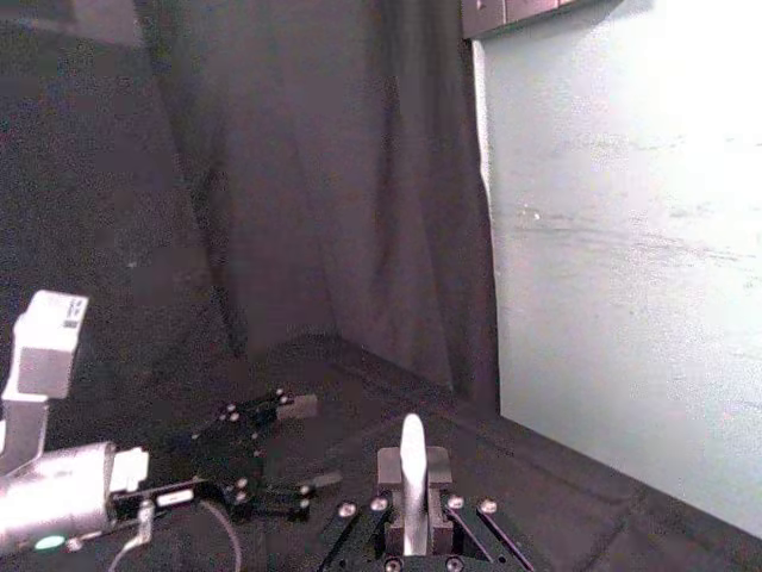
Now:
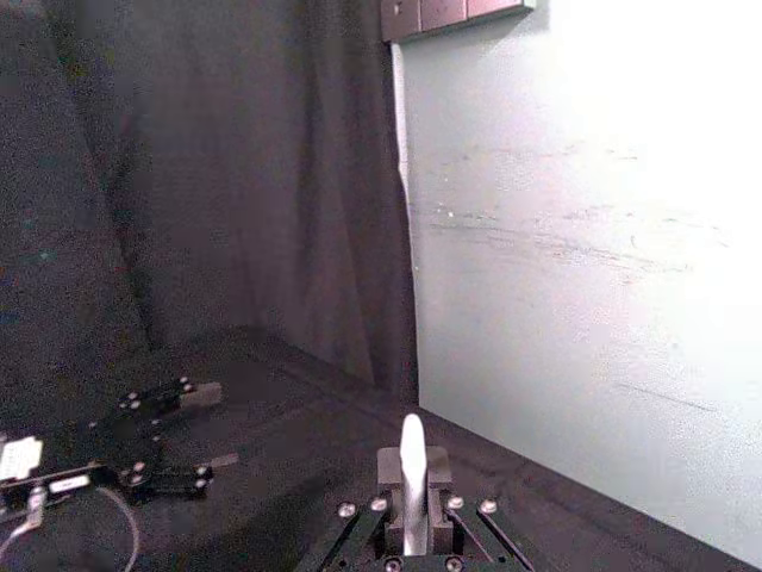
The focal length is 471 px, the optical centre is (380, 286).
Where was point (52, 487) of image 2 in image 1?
[160, 501]
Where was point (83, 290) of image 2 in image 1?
[173, 297]
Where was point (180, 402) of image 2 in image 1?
[277, 414]
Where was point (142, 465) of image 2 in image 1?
[245, 481]
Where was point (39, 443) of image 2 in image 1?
[146, 455]
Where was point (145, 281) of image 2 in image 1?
[229, 289]
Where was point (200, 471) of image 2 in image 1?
[303, 490]
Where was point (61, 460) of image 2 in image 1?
[167, 473]
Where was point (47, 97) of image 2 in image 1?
[142, 112]
